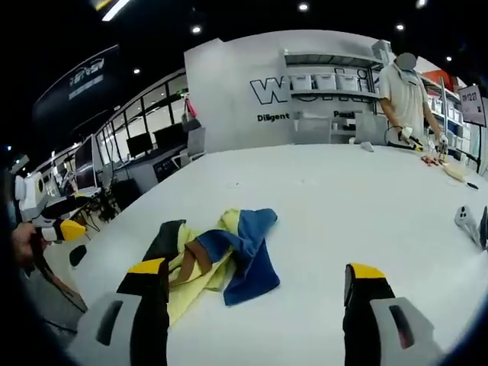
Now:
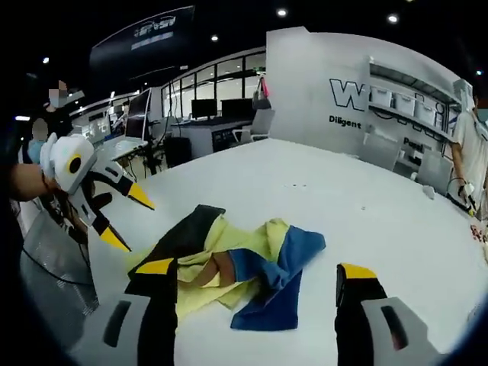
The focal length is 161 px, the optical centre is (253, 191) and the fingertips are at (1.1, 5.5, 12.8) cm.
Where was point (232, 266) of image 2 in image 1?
[204, 249]
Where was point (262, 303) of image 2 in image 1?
[242, 275]
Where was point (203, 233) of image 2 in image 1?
[174, 242]
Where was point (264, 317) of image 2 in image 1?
[248, 286]
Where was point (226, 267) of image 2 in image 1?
[199, 252]
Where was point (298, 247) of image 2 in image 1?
[254, 224]
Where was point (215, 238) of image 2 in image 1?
[184, 240]
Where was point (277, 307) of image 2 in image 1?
[256, 274]
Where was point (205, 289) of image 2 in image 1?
[191, 282]
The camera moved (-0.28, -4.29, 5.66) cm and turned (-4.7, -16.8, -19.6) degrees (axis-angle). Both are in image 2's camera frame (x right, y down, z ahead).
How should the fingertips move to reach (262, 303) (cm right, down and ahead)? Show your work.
In image 1: (242, 275)
Lens distortion: too large to triangulate
Depth by eye: about 17.8 cm
Right of the camera: about 1.2 cm
Down from the camera: about 15.2 cm
From the fingertips = (right, down, depth) - fingertips = (1.2, 15.2, 17.8) - (1.1, 5.5, 12.8) = (0.1, 9.7, 5.0) cm
Between the fingers? no
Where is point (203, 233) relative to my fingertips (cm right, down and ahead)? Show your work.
In image 1: (174, 242)
Lens distortion: noticeable, but triangulation still works here
Corrected for the turn = (174, 242) rotated by (4.7, 16.8, 19.6) degrees = (218, 205)
Shift in y = 205 - 233 = -28 px
Pixels from centre = 205 - 191 = 14 px
Depth = (focal length * move down - pixels from centre * move ahead) / shift = (161 * (-4.29) - 14 * 5.66) / (-28) = (-690.69 - 79.24) / (-28) = -769.93 / (-28) = 27.5 cm
Right of the camera: about -8.9 cm
Down from the camera: about 7.7 cm
From the fingertips = (right, down, depth) - fingertips = (-8.9, 7.7, 27.5) - (1.1, 5.5, 12.8) = (-10.0, 2.2, 14.7) cm
Between the fingers? no
